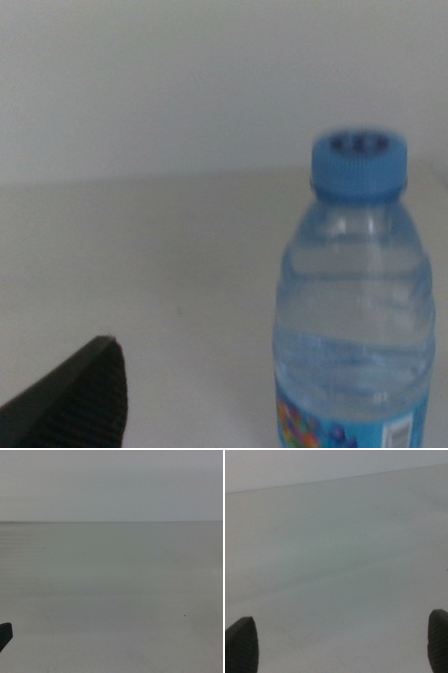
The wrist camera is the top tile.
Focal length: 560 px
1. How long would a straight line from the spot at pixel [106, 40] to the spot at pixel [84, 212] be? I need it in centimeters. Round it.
I'd say 15 cm.
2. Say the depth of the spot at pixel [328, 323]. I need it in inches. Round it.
It's roughly 7 in from the lens.
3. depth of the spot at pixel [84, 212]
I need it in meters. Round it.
It's about 0.48 m away.
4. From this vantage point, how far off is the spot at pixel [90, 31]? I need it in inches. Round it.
Its depth is about 20 in.
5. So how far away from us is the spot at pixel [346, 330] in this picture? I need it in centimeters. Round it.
Around 19 cm.
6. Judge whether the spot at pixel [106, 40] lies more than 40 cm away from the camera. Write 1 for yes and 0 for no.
1
